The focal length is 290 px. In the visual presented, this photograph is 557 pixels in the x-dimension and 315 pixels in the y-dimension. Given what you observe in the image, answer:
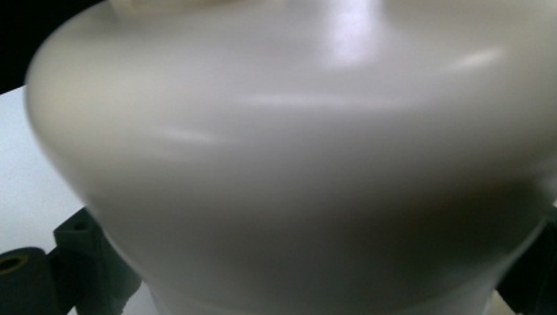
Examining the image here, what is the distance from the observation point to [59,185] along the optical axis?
19.3cm

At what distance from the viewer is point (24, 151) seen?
227 mm

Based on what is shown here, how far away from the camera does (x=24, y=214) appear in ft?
0.574

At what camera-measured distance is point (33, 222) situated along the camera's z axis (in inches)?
6.67

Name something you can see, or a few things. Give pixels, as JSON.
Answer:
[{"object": "cream bottle", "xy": [296, 158]}]

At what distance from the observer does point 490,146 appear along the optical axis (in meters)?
0.189

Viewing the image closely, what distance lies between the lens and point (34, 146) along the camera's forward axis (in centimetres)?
23.1

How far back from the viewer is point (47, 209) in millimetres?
177
